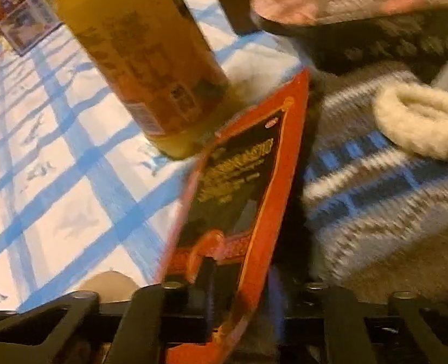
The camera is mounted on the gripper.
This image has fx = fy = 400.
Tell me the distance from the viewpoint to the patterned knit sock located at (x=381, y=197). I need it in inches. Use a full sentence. From the viewpoint of this photo, the patterned knit sock located at (x=381, y=197) is 6.2 in away.
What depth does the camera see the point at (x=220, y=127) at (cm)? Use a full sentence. The range from the camera to the point at (x=220, y=127) is 32.6 cm.
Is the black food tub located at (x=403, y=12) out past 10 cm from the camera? yes
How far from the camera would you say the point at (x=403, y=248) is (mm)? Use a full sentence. From the lens, the point at (x=403, y=248) is about 142 mm away.
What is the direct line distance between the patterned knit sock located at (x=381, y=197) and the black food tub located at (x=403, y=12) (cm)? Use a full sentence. The patterned knit sock located at (x=381, y=197) and the black food tub located at (x=403, y=12) are 11.1 cm apart.
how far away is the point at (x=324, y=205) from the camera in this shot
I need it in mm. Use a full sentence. The distance between the lens and the point at (x=324, y=205) is 171 mm.
